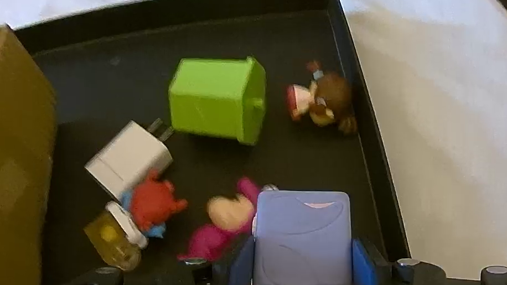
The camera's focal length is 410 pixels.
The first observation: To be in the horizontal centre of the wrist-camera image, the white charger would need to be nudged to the right.
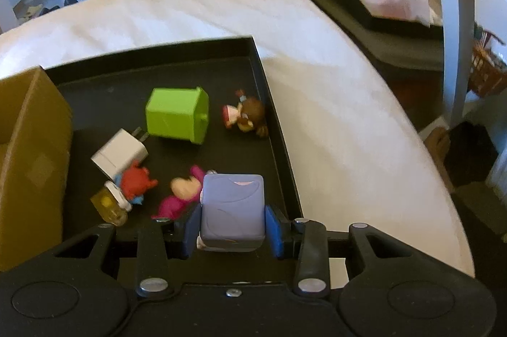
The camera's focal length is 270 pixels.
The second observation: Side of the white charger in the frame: left.
